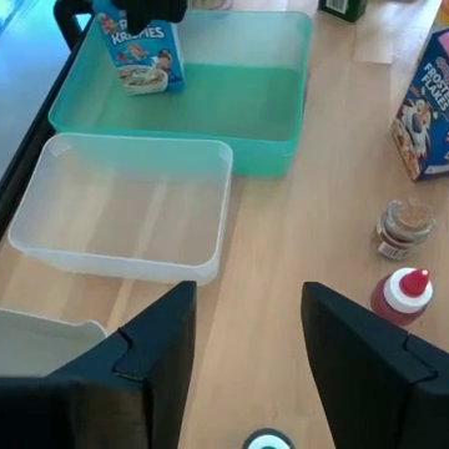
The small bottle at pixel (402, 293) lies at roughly 0.262 m from the camera.
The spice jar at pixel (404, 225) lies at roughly 0.327 m from the camera.
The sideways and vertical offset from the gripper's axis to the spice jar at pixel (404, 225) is 0.147 m right and 0.054 m down.
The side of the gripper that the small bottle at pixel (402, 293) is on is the right.
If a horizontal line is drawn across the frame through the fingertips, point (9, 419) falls below it.
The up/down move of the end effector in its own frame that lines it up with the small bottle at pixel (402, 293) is 0.074 m down.
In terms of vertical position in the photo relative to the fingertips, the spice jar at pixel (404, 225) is further up.
